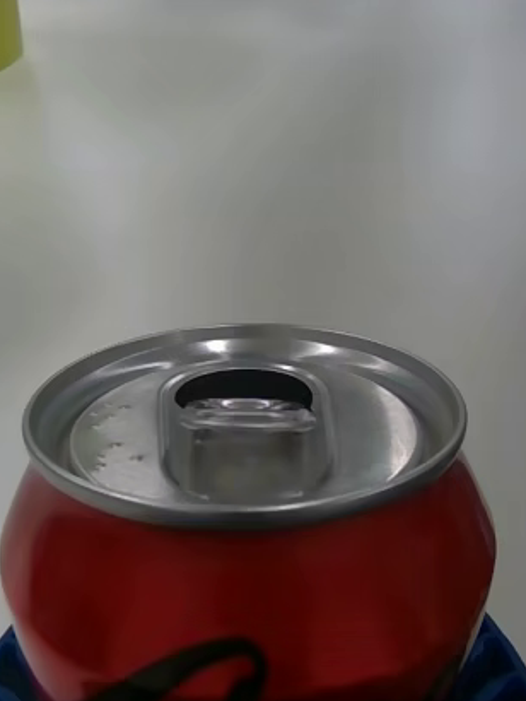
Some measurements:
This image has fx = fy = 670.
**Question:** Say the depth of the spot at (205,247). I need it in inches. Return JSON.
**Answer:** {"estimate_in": 13.9}

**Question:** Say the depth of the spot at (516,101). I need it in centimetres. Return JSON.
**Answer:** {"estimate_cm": 51.6}

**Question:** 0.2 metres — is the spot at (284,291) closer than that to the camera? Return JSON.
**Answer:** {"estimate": false}

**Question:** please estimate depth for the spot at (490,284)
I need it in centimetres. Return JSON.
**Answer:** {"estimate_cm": 33.5}

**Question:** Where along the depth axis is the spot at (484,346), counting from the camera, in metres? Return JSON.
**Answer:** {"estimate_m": 0.299}

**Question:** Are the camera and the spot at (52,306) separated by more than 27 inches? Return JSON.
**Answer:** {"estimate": false}

